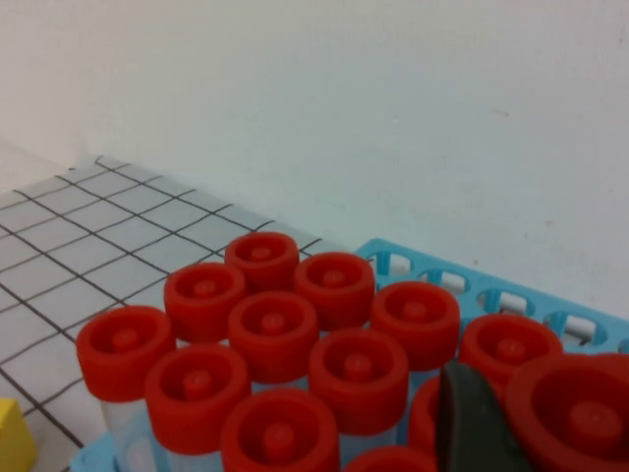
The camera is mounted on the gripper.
For this image, determine the depth of pixel x=66, y=62.
[1] 0.53 m
[2] 1.16 m
[3] 2.53 m
=> [1]
How much distance lies between pixel x=442, y=73 and pixel x=612, y=174, point to point?
[1] 0.10 m
[2] 0.16 m
=> [1]
Guess how far pixel x=442, y=73 is from the lens.
[1] 0.31 m
[2] 0.15 m
[3] 0.21 m
=> [1]
At what distance from the camera does pixel x=601, y=119 appear?
[1] 0.08 m
[2] 0.27 m
[3] 0.05 m
[4] 0.15 m
=> [2]
Farther one, pixel x=259, y=173 or pixel x=612, y=174?
[1] pixel x=612, y=174
[2] pixel x=259, y=173
=> [2]
how far away is pixel x=367, y=367 from the camera in this shot
[1] 0.12 m
[2] 0.17 m
[3] 0.08 m
[4] 0.25 m
=> [2]
